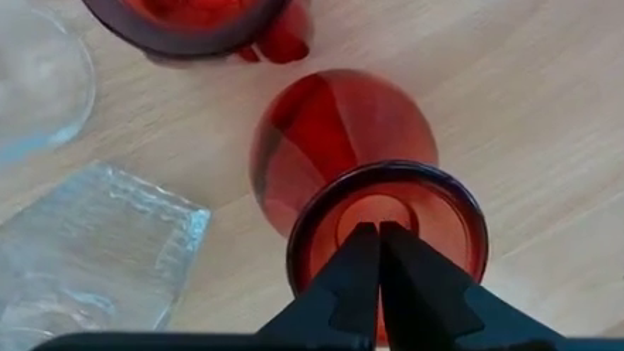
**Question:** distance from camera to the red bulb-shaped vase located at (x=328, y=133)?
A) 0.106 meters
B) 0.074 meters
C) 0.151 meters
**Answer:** C

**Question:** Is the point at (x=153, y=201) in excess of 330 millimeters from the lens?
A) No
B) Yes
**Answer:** A

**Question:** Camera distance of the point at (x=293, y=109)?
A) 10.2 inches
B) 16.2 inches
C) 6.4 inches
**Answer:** C

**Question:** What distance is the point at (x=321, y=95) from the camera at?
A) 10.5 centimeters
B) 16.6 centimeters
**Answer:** B

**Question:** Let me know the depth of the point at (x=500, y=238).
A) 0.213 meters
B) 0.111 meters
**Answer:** A

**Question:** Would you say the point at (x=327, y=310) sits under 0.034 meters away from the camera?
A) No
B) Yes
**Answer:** A

